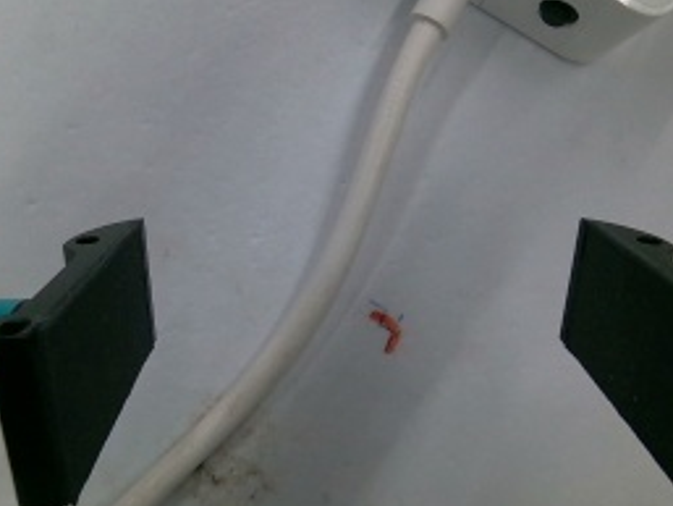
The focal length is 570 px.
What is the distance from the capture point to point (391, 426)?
14.4 cm

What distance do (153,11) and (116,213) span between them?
51 millimetres

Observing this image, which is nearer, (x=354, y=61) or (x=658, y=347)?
(x=658, y=347)

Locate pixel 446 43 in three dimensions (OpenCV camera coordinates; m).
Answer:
(0.028, -0.053, 0.145)

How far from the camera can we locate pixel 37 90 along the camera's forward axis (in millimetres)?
135

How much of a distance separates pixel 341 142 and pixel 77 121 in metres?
0.07

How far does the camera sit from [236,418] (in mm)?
137

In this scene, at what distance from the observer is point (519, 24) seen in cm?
14.2

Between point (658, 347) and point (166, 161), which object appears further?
point (166, 161)

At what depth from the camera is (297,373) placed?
0.14 metres

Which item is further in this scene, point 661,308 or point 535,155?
point 535,155

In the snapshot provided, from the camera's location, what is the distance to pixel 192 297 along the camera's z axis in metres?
0.14

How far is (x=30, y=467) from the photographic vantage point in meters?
0.07

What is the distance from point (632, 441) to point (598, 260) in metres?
0.08

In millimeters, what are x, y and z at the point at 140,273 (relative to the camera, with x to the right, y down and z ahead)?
(-35, 4, 101)

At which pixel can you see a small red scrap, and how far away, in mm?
[388,329], 144 mm

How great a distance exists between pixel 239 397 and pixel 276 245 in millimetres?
38

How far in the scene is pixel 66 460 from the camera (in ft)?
0.23
